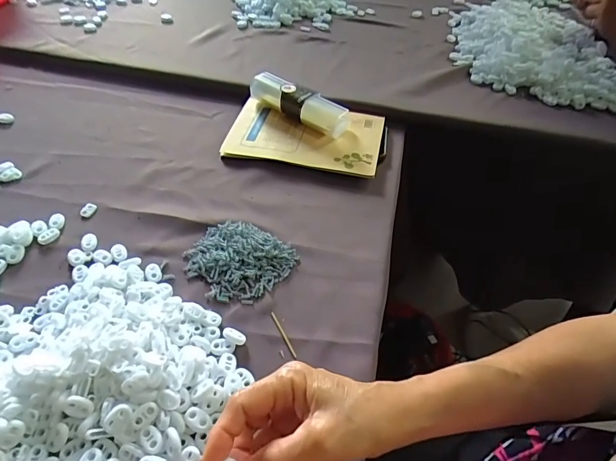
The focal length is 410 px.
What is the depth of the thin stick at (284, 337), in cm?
38.7
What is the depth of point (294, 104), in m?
0.57
